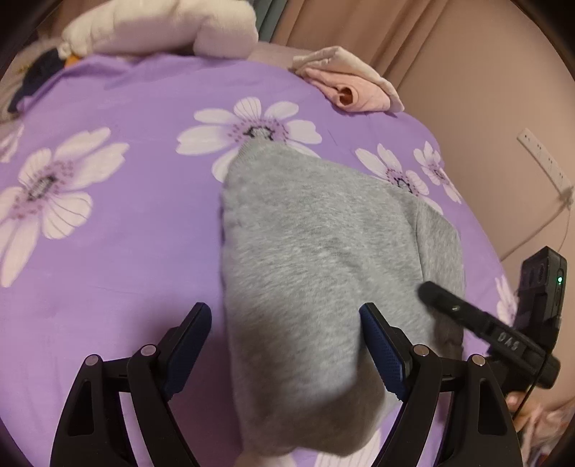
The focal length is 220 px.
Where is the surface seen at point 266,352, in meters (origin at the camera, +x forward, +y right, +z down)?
(0.099, -0.010, 0.052)

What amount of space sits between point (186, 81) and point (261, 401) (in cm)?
49.6

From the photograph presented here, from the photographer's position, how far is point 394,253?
0.526ft

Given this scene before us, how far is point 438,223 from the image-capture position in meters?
0.182

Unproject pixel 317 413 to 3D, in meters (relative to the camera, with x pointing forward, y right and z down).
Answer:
(0.082, 0.014, 0.078)

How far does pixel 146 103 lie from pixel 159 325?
374mm

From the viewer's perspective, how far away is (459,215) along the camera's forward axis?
17.11 inches

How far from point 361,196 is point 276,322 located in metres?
0.126

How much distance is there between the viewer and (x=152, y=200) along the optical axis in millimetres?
170

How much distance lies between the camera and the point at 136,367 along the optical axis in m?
0.057

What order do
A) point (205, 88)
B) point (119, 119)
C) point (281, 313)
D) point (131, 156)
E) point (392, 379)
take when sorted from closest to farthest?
point (392, 379) < point (281, 313) < point (131, 156) < point (119, 119) < point (205, 88)

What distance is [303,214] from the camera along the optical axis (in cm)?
14.4

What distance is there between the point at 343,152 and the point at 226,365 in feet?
1.215

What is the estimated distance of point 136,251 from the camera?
13.8 centimetres

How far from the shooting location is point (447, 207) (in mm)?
427

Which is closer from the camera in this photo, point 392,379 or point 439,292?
point 392,379

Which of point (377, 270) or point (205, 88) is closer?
point (377, 270)

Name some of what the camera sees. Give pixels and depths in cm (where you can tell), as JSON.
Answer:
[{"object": "white plush toy", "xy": [161, 28]}, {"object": "purple floral bedsheet", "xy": [119, 251], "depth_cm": 13.2}, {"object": "power strip", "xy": [542, 158]}, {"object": "grey knit garment", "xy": [316, 251], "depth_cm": 13.1}]
